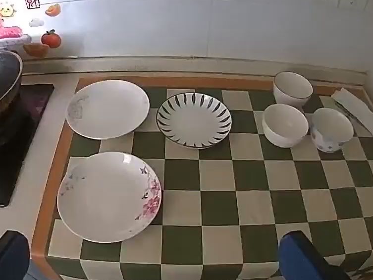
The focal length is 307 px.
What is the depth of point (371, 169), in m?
0.640
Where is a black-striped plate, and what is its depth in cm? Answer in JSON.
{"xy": [194, 121], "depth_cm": 75.6}
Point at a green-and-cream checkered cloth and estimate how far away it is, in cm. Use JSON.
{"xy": [250, 204], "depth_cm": 60.4}
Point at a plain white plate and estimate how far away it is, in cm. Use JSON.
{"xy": [107, 108], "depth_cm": 79.3}
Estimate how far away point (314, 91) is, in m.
0.825
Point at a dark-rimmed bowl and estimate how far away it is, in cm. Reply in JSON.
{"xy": [293, 88], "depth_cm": 78.7}
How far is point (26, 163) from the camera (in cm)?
68.4
